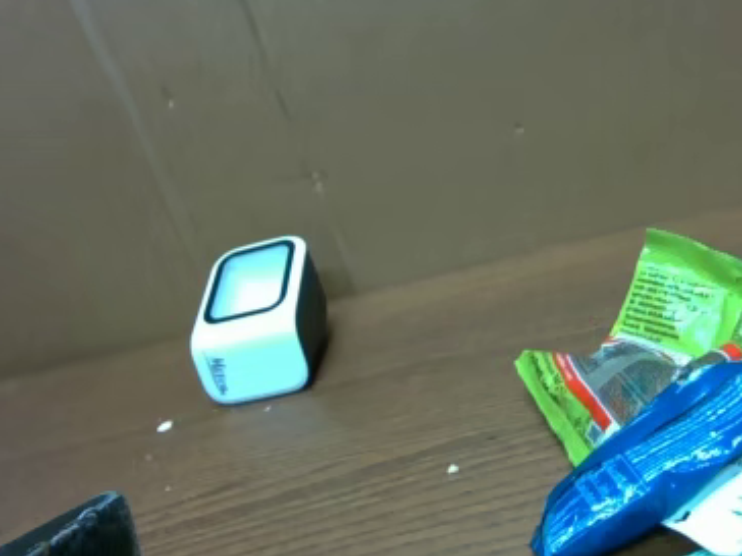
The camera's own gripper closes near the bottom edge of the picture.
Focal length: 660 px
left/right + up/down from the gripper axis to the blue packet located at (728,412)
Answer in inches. 4.7 to the right and 3.8 down
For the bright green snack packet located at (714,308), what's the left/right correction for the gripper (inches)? 5.9 to the right
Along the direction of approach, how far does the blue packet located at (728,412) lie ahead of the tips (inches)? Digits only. 6.6
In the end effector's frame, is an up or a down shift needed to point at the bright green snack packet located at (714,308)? down
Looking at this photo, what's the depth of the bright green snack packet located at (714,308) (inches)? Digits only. 15.1
